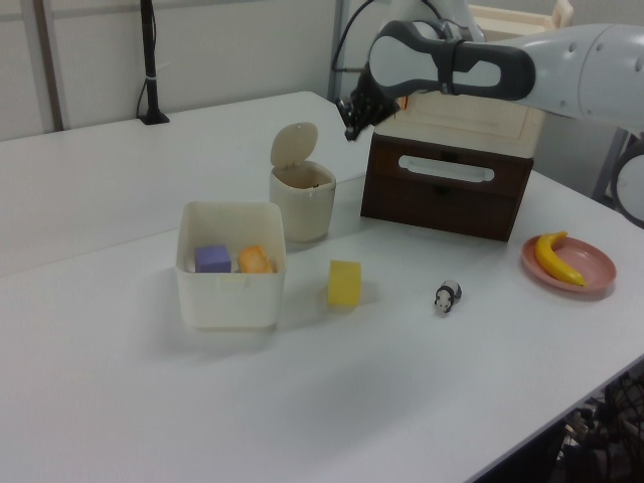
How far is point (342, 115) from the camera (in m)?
1.060
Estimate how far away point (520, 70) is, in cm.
70.4
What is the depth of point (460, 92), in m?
0.769
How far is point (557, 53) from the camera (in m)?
0.690
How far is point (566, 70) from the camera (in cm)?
68.6
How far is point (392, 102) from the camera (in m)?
1.037
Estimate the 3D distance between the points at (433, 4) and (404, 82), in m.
0.140
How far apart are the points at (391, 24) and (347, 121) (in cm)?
26.7
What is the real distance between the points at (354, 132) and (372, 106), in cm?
6.8
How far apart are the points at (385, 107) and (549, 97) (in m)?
0.410
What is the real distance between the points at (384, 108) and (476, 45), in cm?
33.7
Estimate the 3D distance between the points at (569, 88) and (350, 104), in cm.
43.5
